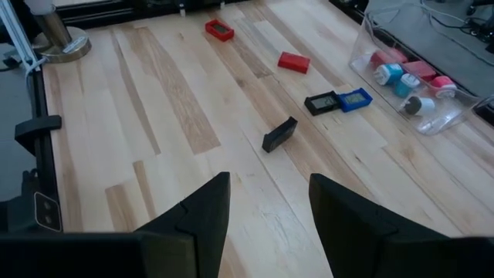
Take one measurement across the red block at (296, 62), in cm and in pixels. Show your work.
Physical size ≈ 6.2 cm
Edge pixels: (279, 58), (308, 66)
Size in the image = √((308 − 279)² + (66 − 58)²) = 30 px
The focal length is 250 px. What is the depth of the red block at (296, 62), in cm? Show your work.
Depth = focal length × physical size ÷ size in the image = 250 × 6.2 ÷ 30 = 51.7 cm
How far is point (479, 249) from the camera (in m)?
0.036
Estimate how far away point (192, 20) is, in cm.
60.7
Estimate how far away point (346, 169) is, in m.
0.398
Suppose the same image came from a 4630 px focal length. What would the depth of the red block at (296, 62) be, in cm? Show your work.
Depth = focal length × physical size ÷ size in the image = 4630 × 6.2 ÷ 30 = 956.9 cm
